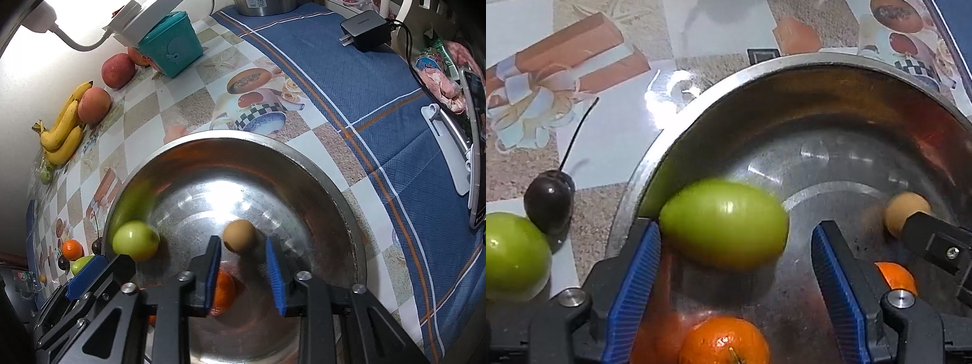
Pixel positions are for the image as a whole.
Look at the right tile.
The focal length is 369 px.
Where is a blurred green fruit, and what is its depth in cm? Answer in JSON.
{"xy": [724, 231], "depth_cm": 13.0}
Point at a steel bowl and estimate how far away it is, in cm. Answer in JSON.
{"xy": [954, 122], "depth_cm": 19.3}
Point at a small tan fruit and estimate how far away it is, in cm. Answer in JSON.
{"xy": [906, 210], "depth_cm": 17.6}
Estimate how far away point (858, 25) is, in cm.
24.4
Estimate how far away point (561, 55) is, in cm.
18.3
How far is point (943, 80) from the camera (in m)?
0.248
